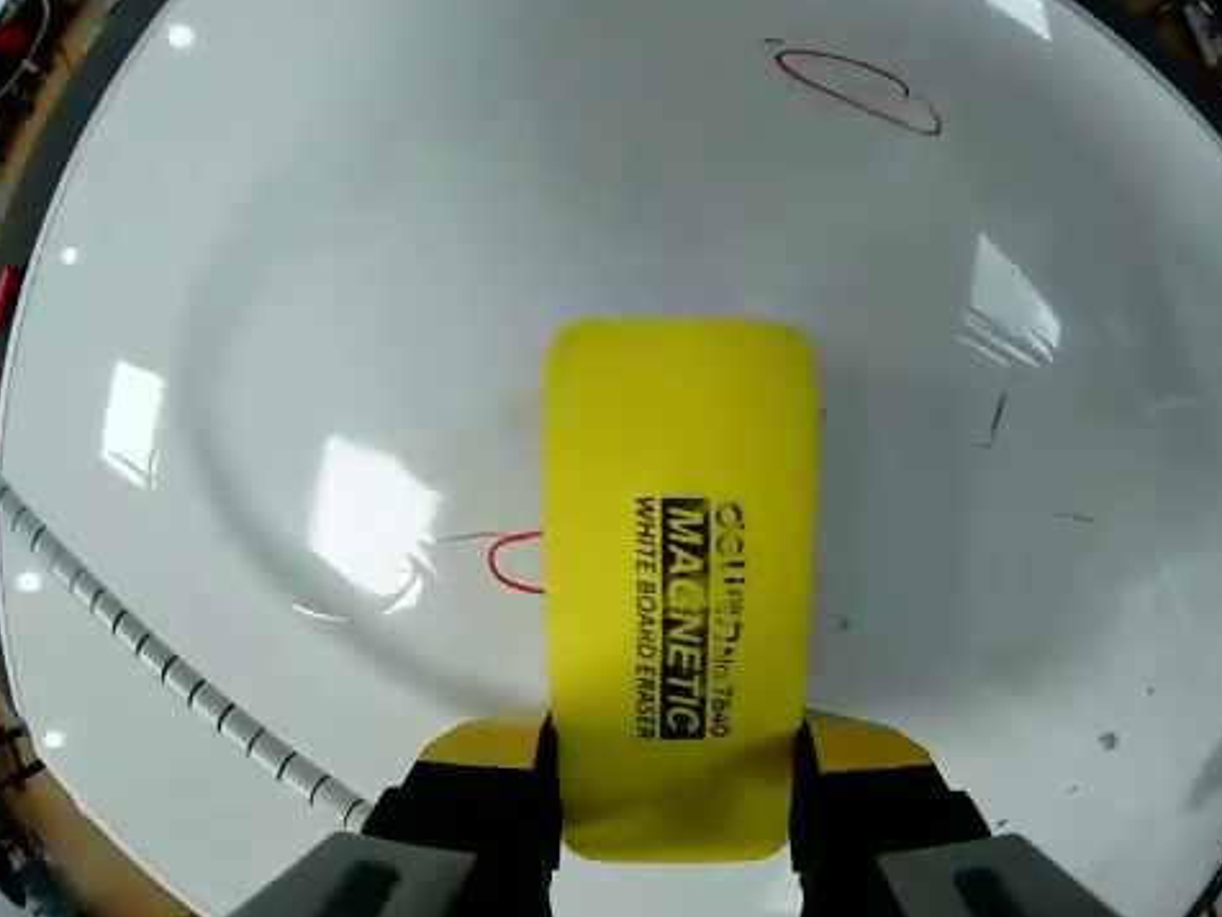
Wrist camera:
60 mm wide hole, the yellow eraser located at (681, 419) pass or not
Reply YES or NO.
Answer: YES
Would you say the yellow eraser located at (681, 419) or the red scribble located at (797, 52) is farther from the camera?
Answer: red scribble
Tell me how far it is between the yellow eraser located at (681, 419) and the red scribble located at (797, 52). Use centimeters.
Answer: 13.4
